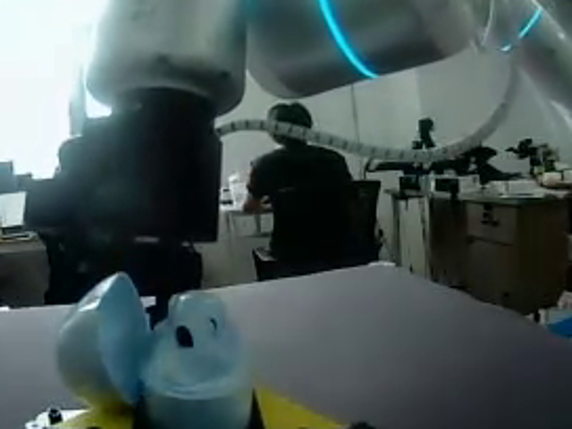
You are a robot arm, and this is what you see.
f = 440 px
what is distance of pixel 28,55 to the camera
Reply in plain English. Looking through the camera, pixel 28,55 is about 234.4 cm away.
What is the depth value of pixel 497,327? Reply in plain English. The estimated depth of pixel 497,327 from the camera is 43.3 cm.
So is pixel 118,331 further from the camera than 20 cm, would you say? nope
